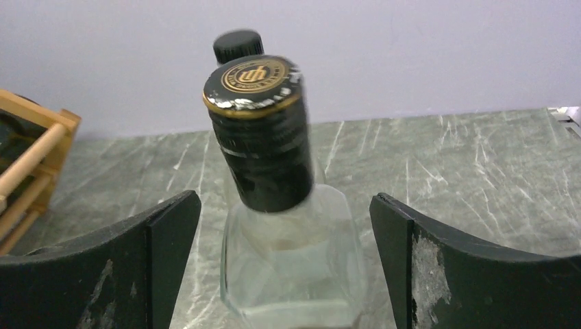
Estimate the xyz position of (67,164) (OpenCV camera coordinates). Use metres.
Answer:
(-0.410, 0.003, 0.528)

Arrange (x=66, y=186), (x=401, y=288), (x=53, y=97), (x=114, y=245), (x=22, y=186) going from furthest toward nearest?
(x=53, y=97), (x=66, y=186), (x=22, y=186), (x=401, y=288), (x=114, y=245)

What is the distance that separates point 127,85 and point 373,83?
1.342 feet

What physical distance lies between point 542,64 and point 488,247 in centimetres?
50.4

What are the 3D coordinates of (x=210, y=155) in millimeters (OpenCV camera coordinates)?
(-142, -12, 494)

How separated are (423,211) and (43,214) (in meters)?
0.55

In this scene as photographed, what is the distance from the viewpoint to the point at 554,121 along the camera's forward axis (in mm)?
453

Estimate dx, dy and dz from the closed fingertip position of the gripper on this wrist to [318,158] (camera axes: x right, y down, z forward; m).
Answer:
(0.041, -0.026, 0.310)

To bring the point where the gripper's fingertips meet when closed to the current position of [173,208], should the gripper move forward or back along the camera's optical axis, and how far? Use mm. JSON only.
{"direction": "back", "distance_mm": 28}

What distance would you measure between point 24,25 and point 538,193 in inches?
29.71

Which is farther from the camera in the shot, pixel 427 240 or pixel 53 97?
pixel 53 97

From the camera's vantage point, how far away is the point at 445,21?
0.40 m

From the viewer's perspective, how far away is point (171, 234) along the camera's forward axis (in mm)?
118

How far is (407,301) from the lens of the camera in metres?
0.10

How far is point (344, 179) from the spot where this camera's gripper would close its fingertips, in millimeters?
282

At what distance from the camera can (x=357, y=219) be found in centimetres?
37.2

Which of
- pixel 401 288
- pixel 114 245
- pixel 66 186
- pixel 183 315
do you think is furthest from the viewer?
pixel 66 186

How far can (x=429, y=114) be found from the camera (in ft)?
1.64

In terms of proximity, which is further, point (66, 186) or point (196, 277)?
point (66, 186)

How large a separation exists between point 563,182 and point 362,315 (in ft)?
1.02

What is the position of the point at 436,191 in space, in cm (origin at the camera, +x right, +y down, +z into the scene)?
(18.3, 3.7, 38.7)

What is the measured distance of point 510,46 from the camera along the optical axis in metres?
0.42

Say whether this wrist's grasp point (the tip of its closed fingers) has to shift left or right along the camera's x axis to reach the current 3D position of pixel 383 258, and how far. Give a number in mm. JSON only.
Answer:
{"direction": "right", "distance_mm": 43}

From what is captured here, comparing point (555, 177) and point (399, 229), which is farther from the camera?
point (555, 177)

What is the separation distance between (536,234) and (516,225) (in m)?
0.02

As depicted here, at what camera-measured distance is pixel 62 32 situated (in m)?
0.45

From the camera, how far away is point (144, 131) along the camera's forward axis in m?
0.56
